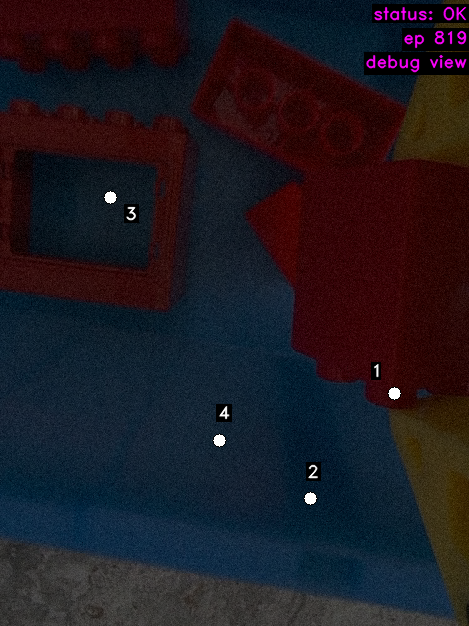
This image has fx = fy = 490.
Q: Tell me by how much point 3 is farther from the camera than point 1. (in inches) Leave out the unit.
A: 4
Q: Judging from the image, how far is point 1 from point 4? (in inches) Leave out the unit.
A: 2
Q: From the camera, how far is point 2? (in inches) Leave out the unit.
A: 4
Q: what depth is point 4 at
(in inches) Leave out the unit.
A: 5
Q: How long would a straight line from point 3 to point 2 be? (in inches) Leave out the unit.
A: 5
